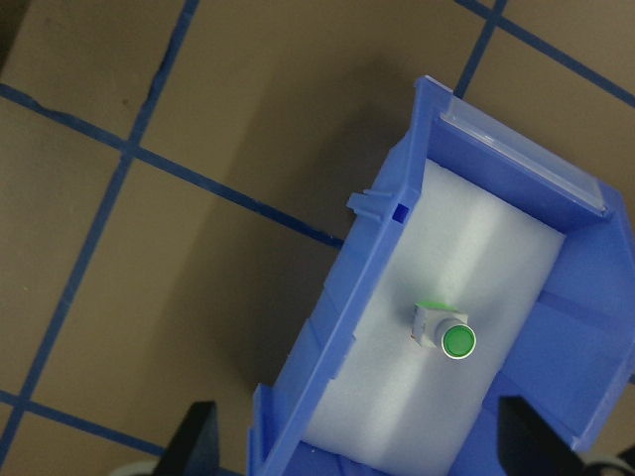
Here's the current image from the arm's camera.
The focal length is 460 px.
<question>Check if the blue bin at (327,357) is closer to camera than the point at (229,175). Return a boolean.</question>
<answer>True</answer>
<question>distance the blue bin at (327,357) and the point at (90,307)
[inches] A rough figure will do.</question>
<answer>roughly 9in</answer>
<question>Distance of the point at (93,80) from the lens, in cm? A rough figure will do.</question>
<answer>I'd estimate 37cm.</answer>
